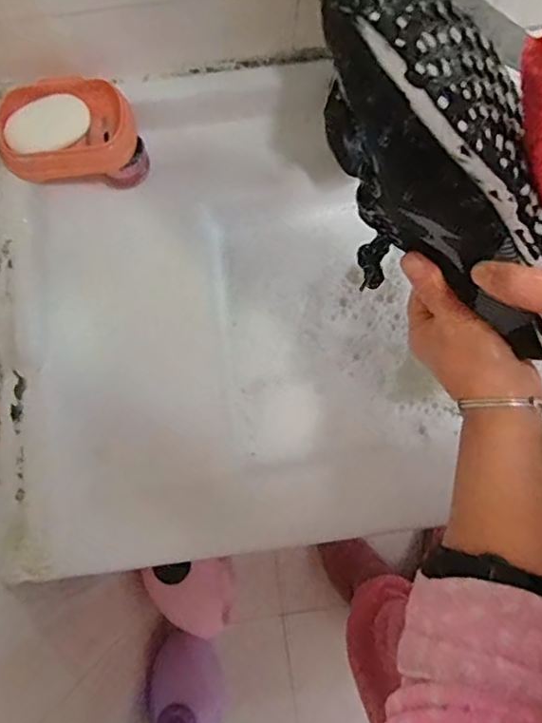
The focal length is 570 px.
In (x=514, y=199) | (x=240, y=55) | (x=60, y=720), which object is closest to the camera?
(x=514, y=199)

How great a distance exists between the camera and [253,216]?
0.601 metres

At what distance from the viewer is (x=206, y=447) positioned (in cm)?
55.2

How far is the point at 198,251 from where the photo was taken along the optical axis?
596mm

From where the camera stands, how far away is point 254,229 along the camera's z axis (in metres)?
0.603

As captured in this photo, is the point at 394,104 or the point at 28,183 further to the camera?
the point at 28,183

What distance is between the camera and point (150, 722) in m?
0.920

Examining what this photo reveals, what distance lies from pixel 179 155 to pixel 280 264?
0.156 meters

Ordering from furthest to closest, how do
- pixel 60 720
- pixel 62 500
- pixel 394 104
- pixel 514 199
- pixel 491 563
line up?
pixel 60 720
pixel 62 500
pixel 491 563
pixel 514 199
pixel 394 104

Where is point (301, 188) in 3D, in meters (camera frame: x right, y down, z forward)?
(0.032, -0.184, 0.592)

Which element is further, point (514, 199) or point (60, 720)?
point (60, 720)

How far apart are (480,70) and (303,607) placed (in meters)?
1.120

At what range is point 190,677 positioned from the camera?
107.2 centimetres

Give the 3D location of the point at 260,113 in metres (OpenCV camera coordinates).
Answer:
(-0.011, -0.258, 0.576)

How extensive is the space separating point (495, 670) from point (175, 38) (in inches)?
22.30

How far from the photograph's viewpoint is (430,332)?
1.259ft

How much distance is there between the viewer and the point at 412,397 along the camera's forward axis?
575 mm

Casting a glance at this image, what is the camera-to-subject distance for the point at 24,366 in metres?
0.509

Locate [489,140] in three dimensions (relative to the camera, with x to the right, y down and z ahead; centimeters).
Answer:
(9.8, -10.0, 25.5)

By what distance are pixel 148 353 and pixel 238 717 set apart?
86.6 cm

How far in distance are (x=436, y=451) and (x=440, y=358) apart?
206 millimetres

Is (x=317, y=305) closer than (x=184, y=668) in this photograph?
Yes

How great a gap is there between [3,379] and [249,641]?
863mm
